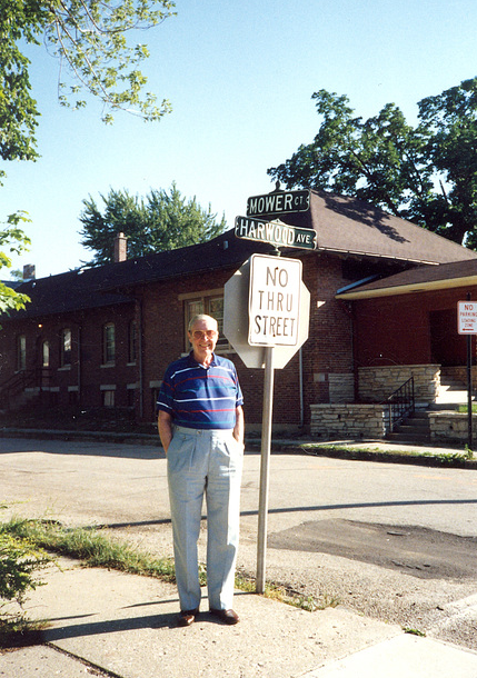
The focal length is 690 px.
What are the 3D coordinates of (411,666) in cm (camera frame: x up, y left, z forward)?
(-179, -95, 376)

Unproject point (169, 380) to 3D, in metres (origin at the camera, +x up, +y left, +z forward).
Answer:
(-0.28, 0.47, 4.64)

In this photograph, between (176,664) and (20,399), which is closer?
(176,664)

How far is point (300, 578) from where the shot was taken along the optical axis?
18.7ft

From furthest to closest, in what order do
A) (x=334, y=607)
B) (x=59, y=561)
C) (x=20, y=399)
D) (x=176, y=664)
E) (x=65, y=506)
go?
(x=20, y=399) > (x=65, y=506) > (x=59, y=561) > (x=334, y=607) > (x=176, y=664)

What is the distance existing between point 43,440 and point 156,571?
66.6ft

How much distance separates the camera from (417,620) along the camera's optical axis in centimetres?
461

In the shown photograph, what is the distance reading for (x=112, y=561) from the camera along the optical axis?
597 cm

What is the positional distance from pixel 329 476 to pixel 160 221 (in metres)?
47.6

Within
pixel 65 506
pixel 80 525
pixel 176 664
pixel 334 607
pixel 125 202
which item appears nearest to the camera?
pixel 176 664

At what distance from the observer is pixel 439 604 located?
499cm

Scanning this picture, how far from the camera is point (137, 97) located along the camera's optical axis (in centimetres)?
1342

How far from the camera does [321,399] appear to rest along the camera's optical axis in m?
20.7

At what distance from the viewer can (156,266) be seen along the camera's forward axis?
2880 cm

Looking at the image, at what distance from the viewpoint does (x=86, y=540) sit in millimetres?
6457

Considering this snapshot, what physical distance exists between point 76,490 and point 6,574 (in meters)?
6.77

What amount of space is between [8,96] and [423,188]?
1064 inches

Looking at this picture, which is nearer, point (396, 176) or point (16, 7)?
point (16, 7)

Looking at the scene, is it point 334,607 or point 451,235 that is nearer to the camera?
point 334,607

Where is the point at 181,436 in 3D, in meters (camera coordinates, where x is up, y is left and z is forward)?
(-0.64, 0.37, 4.53)

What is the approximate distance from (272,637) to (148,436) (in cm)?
1815

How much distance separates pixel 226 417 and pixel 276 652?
4.80ft

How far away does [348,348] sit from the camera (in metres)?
21.5
